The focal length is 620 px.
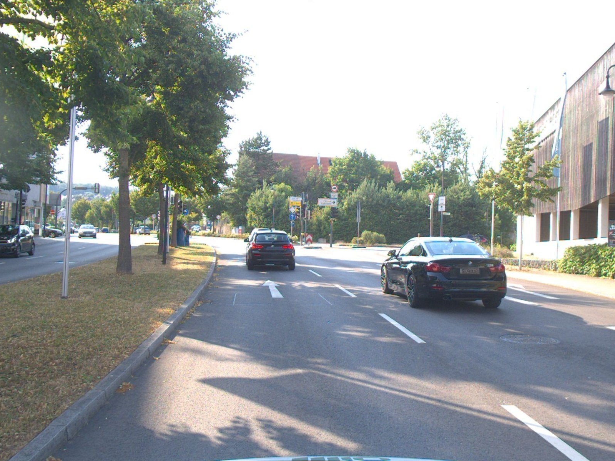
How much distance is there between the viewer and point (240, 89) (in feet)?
50.8

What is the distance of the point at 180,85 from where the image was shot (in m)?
17.3

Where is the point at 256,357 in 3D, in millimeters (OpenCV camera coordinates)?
(-608, 1441, 7403)

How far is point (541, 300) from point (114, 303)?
9.21m

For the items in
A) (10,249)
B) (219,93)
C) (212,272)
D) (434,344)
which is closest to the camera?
(434,344)

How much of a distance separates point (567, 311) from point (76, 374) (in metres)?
9.55

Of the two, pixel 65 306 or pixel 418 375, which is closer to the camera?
pixel 418 375

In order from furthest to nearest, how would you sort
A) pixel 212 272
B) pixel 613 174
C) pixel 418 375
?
1. pixel 613 174
2. pixel 212 272
3. pixel 418 375

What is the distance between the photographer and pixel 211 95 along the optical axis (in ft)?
52.8

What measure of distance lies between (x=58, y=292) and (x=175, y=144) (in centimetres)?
697

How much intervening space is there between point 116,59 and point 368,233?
5421cm

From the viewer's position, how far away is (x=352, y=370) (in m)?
6.88

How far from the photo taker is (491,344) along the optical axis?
8.54 m

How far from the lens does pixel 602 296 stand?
1525 cm

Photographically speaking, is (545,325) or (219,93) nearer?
(545,325)

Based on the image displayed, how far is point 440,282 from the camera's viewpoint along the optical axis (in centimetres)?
1142

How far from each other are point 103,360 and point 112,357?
229 millimetres

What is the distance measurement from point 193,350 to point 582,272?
18886mm

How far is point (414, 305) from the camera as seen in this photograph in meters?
12.8

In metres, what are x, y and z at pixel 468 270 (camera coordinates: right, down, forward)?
(3.00, 0.71, 11.60)

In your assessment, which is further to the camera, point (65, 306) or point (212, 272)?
point (212, 272)

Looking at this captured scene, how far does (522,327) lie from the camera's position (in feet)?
33.0

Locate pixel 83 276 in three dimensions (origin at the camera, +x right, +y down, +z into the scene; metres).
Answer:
(-6.20, 1.21, 17.21)
